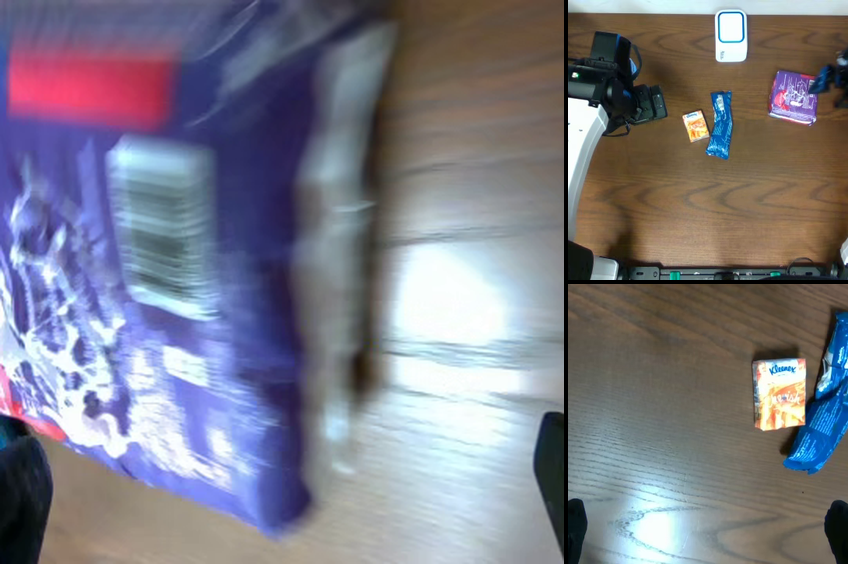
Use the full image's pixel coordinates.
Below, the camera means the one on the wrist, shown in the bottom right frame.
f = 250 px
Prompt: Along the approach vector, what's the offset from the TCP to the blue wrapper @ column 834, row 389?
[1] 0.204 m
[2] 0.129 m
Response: [1] 0.204 m

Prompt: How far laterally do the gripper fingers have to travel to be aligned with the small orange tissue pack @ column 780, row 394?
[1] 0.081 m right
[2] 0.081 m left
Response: [1] 0.081 m right

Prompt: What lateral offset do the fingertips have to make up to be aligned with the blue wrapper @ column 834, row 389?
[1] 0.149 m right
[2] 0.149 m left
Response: [1] 0.149 m right

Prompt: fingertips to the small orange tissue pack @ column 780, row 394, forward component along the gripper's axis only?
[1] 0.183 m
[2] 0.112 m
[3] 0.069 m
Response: [1] 0.183 m

